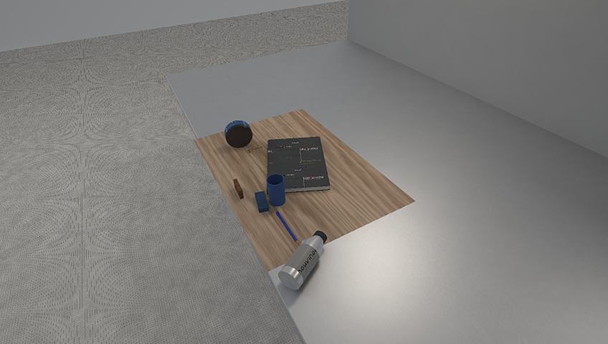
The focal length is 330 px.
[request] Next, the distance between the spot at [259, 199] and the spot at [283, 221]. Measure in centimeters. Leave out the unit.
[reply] 9.8
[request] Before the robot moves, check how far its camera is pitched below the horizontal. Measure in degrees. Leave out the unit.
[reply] 38
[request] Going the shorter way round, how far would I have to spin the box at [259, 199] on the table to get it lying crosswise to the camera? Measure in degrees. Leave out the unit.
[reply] 74
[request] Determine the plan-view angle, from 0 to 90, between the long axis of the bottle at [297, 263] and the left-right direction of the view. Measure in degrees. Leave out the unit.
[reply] 59
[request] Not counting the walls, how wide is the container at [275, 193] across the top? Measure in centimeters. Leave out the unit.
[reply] 4.2
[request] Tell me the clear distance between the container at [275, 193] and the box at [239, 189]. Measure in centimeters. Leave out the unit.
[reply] 6.9
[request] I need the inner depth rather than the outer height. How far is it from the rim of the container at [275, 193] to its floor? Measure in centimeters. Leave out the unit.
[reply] 6.6
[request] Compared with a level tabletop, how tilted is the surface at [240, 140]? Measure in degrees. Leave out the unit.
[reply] 90
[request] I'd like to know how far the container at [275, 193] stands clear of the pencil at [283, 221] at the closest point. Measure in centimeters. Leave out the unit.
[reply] 2.2
